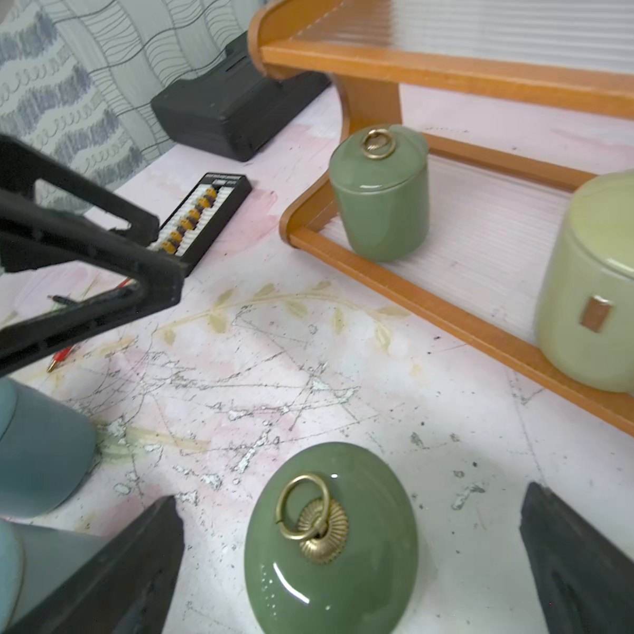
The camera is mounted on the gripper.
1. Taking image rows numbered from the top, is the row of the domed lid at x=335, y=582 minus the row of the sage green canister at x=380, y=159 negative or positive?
positive
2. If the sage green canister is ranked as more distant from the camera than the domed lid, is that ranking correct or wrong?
correct
